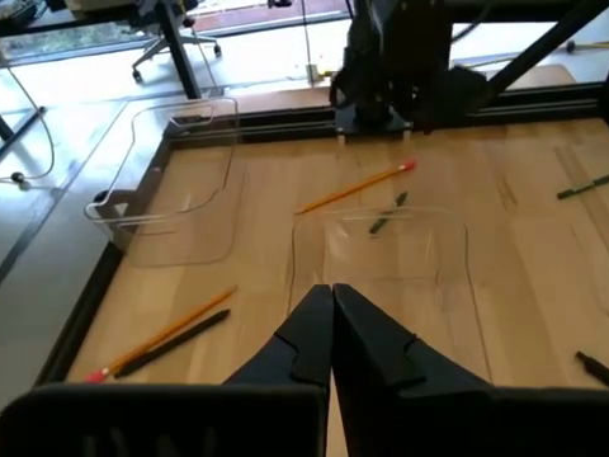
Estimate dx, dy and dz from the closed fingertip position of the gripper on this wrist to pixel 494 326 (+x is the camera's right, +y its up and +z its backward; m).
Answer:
(0.191, -0.083, -0.323)

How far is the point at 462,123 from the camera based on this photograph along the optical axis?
2.222 ft

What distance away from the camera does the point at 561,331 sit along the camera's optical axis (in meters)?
0.418

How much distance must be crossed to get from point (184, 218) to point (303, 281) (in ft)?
0.737

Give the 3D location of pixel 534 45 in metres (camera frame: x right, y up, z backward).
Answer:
(0.323, 0.257, -0.581)

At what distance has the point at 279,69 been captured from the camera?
2.864 metres

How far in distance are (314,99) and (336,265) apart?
0.403 meters

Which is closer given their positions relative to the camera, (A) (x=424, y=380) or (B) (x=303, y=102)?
(A) (x=424, y=380)

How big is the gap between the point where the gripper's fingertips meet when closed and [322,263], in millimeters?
417

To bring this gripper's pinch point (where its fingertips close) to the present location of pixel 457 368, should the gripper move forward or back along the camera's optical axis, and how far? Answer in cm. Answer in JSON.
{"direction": "back", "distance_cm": 4.8}

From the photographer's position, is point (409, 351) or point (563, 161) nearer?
point (409, 351)

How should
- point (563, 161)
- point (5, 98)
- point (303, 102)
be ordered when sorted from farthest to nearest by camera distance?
point (5, 98)
point (303, 102)
point (563, 161)

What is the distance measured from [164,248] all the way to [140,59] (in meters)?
3.272

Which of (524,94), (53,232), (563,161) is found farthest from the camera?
(53,232)

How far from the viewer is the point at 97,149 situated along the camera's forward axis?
2.684m

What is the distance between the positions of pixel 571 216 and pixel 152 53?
3502 millimetres

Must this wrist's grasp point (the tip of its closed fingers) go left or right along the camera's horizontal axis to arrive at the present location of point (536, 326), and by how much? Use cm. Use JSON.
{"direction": "right", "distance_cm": 23.2}

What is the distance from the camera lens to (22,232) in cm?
218.9

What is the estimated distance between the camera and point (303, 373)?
61 millimetres

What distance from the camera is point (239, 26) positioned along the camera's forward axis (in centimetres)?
327.3

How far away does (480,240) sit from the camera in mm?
514

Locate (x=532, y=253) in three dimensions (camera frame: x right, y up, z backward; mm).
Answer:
(270, -29, -489)

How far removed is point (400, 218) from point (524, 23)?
638mm

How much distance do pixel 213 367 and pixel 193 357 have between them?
2.9 centimetres

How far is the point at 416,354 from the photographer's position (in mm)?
67

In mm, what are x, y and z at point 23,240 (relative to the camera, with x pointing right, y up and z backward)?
(-1500, -64, -2140)

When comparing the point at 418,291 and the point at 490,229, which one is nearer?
the point at 418,291
